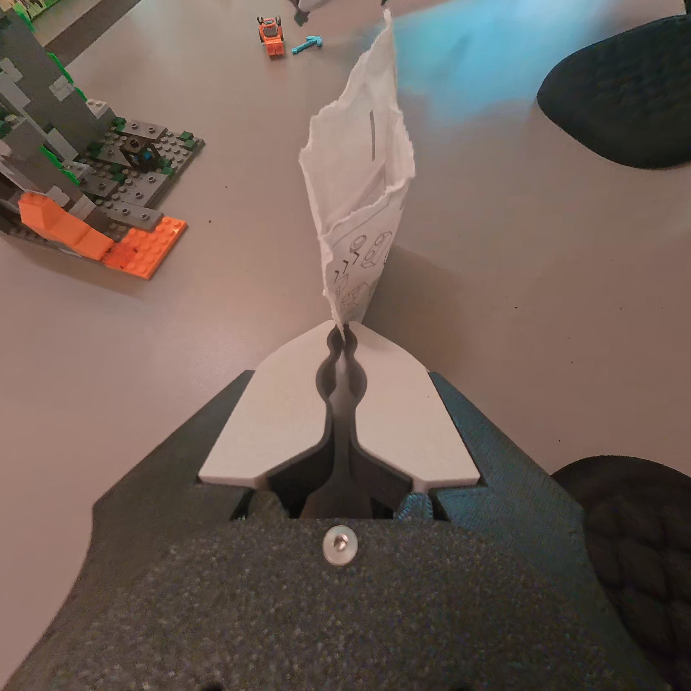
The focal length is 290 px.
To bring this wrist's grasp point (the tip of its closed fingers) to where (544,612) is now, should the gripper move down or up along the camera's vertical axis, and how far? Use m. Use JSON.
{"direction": "down", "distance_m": 0.048}

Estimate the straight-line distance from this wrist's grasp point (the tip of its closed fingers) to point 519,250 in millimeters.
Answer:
131

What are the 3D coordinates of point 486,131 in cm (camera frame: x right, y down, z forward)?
(11.2, -16.9, 22.9)

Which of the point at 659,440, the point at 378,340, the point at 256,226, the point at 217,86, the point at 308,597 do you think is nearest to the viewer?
the point at 308,597

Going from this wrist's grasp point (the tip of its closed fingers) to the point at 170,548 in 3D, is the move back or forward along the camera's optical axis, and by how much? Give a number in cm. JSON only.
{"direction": "back", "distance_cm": 9.2}

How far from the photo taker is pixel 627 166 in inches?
8.23

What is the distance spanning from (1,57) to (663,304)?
41.8 centimetres

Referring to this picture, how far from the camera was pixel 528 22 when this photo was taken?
28.7 centimetres

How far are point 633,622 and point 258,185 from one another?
0.965 ft

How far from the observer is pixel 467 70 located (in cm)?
26.0

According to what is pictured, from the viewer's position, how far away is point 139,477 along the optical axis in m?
0.062

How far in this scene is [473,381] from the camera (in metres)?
0.154

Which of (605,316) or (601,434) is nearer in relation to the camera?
(601,434)

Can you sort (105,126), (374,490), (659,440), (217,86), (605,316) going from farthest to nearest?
(217,86) > (105,126) > (605,316) > (659,440) > (374,490)

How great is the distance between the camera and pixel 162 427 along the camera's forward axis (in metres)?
0.150

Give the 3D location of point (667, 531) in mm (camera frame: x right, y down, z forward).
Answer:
(123, 71, 110)

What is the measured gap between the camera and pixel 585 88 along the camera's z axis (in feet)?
0.710

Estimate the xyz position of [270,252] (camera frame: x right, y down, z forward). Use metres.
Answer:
(-0.050, -0.062, 0.191)

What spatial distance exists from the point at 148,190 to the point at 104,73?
7.48 inches

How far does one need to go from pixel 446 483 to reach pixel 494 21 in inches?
17.29

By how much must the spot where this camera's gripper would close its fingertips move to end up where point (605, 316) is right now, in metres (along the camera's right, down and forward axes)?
(0.150, -0.007, 0.022)

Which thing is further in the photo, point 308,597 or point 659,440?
point 659,440

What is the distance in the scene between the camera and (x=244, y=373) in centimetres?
9.3

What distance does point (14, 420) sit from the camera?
0.504 ft

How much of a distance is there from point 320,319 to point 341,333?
0.056 m

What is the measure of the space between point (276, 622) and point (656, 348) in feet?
0.711

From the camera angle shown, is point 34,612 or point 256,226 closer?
point 34,612
